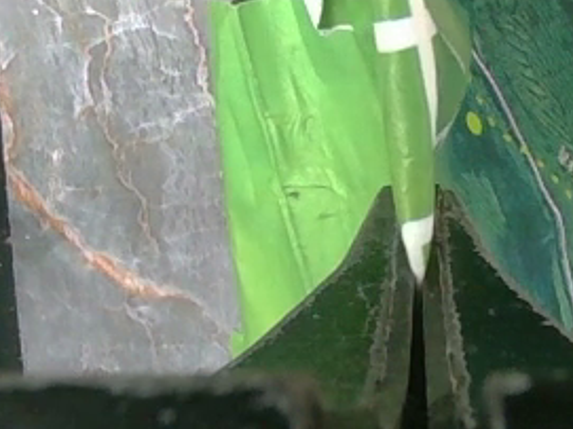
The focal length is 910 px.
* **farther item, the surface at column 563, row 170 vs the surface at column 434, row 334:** the surface at column 563, row 170
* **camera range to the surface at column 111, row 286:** 37 centimetres
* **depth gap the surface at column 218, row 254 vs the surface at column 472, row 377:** 28 centimetres
